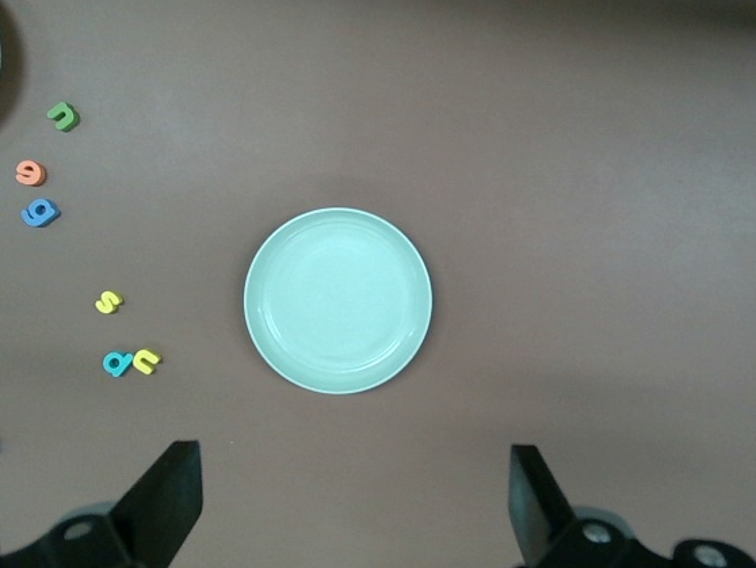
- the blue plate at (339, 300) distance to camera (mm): 576
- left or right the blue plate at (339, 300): left
